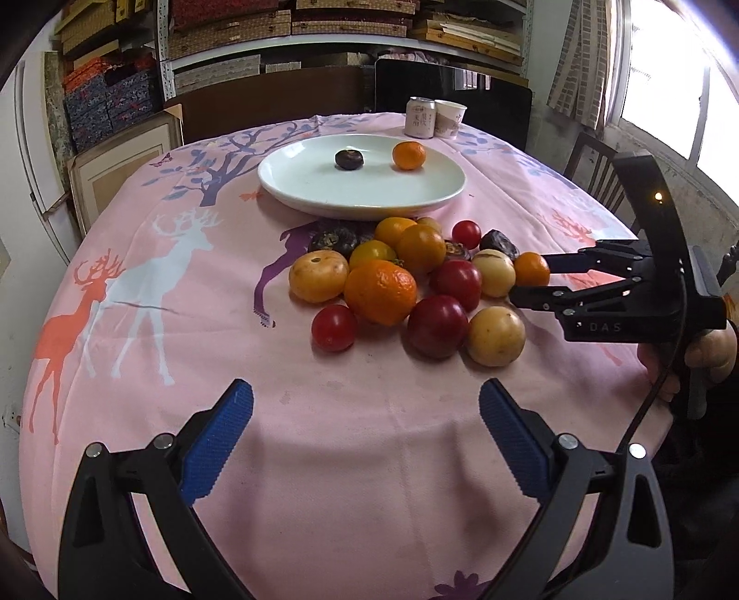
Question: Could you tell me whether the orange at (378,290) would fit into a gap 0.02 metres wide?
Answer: nope

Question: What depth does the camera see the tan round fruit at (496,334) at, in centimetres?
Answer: It's roughly 15.6 centimetres from the lens.

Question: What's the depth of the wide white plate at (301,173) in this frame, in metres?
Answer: About 0.343 metres.

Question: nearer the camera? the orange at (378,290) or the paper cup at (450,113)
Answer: The orange is closer to the camera.

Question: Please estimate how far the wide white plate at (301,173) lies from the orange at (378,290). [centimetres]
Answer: Around 26.1 centimetres.

